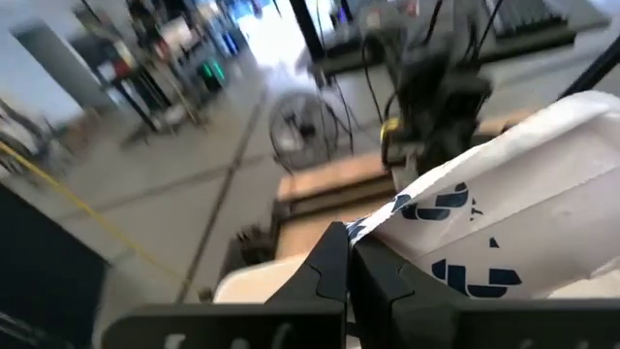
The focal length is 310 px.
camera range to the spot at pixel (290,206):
0.80 metres
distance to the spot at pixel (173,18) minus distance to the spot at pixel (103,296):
1.85 metres
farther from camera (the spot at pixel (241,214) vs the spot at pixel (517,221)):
The spot at pixel (241,214)
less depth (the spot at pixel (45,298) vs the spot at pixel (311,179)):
The spot at pixel (311,179)
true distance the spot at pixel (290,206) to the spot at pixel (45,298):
1.49 metres
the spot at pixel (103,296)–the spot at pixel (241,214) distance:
0.93 metres
